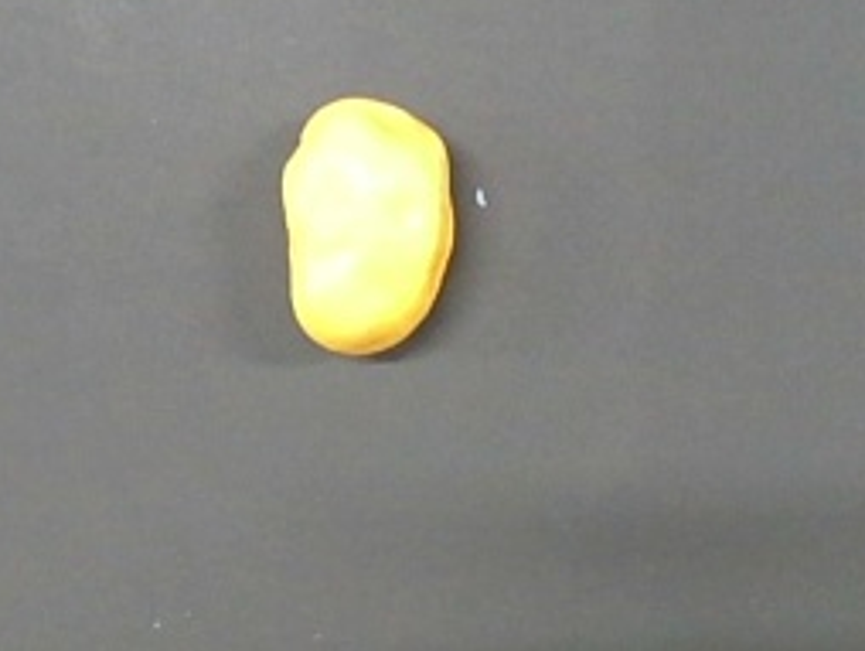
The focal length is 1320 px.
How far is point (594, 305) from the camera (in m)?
0.52
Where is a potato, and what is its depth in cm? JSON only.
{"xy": [372, 226], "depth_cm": 47.0}
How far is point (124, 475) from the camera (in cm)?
53.9
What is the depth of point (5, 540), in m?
0.55
